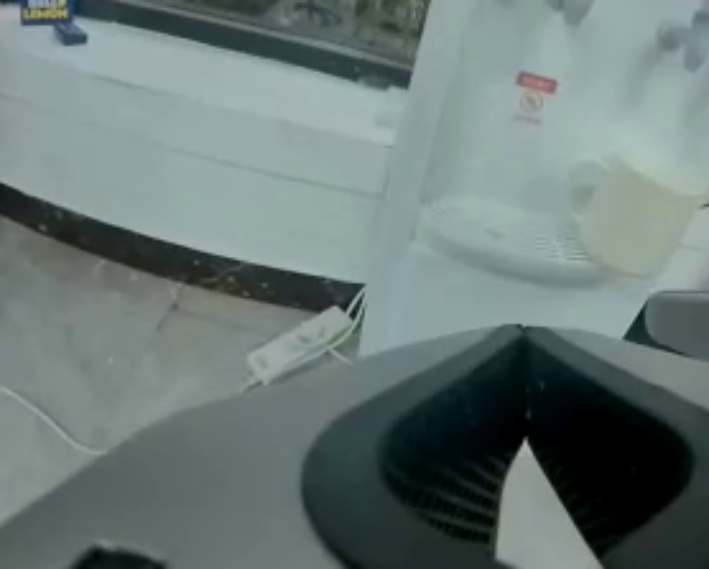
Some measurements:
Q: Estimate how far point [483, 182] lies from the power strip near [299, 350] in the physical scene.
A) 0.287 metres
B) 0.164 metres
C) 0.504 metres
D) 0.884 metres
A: C)
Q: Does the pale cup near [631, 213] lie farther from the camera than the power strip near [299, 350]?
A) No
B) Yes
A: A)
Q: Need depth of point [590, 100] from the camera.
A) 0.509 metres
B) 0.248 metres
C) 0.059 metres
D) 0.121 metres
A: B)
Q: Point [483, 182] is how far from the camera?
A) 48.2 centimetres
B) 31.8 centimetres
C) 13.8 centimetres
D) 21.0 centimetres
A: B)
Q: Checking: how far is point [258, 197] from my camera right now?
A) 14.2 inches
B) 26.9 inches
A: B)
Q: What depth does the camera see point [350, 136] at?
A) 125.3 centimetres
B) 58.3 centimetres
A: B)
